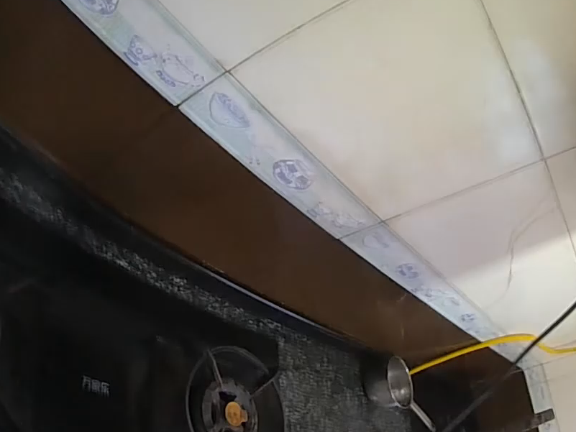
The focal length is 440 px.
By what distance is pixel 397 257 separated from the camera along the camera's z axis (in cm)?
73.0

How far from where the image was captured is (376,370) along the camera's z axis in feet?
3.743

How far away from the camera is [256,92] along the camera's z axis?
1.495ft

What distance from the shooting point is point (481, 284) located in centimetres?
82.5

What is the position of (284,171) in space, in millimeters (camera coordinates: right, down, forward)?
(-5, -55, 561)

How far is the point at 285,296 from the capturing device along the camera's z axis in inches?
37.64

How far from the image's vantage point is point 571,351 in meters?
1.252

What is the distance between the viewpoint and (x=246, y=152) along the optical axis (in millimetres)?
536

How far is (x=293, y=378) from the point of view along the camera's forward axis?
36.34 inches

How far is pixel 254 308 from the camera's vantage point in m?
0.926

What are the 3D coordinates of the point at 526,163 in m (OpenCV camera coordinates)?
(0.317, -0.070, 0.528)
